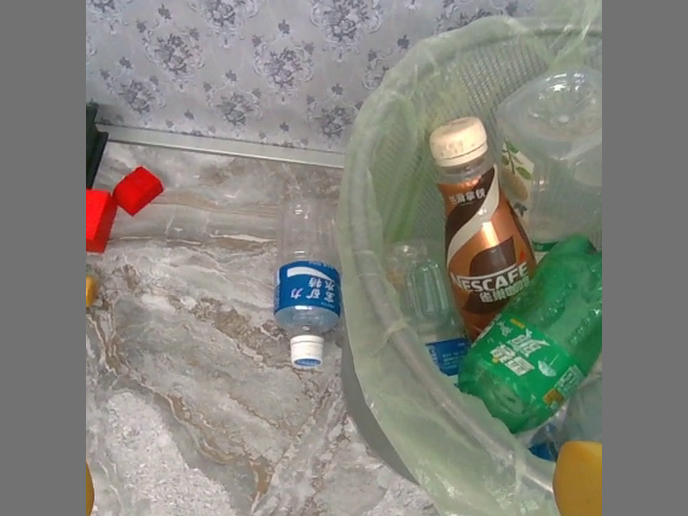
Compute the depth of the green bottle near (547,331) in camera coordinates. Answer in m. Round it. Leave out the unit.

0.26

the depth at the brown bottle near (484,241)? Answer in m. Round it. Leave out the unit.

0.30

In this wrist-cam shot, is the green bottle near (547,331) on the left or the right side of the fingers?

right

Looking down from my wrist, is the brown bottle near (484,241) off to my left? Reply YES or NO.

NO

